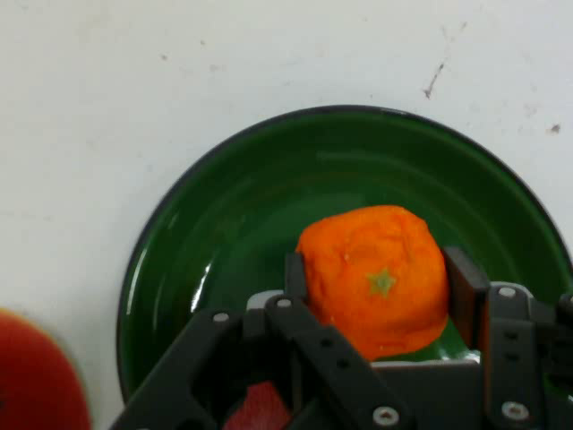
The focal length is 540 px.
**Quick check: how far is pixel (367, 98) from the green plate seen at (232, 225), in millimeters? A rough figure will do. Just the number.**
107

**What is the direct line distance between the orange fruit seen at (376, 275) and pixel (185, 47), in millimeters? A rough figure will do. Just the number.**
222

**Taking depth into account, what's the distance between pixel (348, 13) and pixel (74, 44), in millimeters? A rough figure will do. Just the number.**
174

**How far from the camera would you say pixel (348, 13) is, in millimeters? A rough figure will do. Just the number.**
329

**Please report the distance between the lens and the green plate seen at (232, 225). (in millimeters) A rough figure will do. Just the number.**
300

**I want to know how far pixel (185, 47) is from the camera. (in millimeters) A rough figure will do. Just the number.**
338

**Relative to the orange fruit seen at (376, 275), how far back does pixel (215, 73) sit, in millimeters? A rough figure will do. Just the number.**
153

